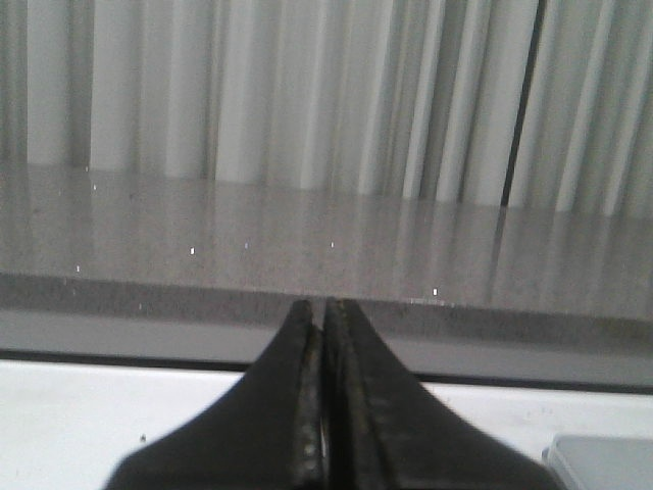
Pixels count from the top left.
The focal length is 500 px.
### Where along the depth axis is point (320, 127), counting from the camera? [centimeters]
Approx. 113.4 cm

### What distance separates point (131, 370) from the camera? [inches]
Approx. 21.2 in

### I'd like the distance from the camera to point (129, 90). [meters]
Approx. 1.086 m

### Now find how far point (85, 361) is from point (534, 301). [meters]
Approx. 0.505 m

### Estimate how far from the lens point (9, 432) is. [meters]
Approx. 0.423 m

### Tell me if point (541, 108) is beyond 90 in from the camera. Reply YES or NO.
NO

